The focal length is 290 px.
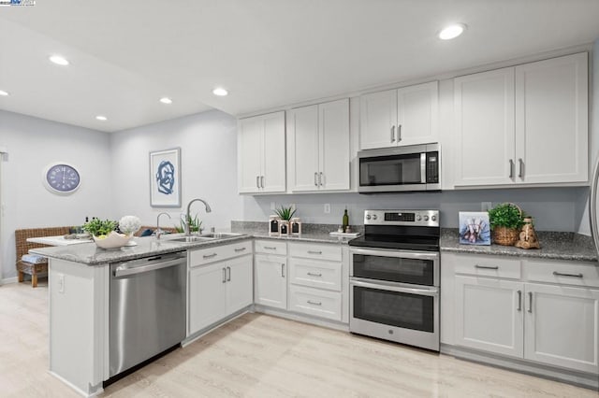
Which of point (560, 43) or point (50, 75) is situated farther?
point (50, 75)

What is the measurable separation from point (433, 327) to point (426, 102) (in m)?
1.97

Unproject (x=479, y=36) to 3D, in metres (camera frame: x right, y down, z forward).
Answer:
(1.28, -1.15, 2.04)

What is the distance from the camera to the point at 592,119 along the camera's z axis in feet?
6.95

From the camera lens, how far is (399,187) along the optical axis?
2738 mm

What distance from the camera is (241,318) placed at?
3145 mm

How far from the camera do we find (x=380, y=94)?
9.37 ft

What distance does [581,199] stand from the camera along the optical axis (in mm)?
2301

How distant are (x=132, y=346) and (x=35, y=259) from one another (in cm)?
340

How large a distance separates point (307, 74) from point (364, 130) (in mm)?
800

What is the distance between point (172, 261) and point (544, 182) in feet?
9.91

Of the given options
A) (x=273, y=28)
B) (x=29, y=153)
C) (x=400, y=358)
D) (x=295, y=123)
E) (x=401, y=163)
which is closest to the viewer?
(x=273, y=28)

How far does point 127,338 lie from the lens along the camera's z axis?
2020mm

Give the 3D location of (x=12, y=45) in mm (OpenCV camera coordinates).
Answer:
(-2570, -1379, 2572)

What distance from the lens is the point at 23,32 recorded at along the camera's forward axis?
7.77 ft

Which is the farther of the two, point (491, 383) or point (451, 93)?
point (451, 93)

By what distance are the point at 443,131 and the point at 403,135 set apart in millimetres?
337

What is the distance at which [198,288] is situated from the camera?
261cm

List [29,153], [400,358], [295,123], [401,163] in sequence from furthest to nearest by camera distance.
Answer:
[29,153]
[295,123]
[401,163]
[400,358]

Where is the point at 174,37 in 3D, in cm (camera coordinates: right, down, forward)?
(-90, -116, 206)

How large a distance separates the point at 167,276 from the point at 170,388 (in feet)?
2.56

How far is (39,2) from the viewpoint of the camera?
167 cm
